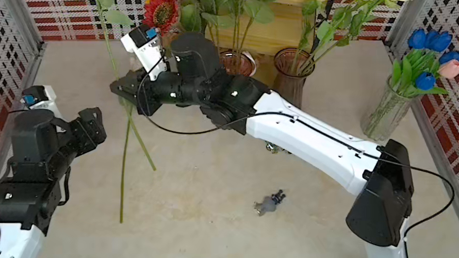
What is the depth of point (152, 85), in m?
0.645
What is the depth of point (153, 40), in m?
0.643
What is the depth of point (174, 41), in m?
0.593
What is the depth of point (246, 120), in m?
0.557
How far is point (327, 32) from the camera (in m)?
0.793
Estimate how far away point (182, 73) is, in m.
0.590
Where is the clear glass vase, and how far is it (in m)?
(394, 108), 0.903 m
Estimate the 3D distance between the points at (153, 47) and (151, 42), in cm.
1.1
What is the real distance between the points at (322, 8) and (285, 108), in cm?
36.8
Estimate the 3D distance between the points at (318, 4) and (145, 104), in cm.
43.9
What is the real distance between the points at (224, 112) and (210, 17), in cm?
30.1
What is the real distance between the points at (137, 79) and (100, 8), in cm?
13.6
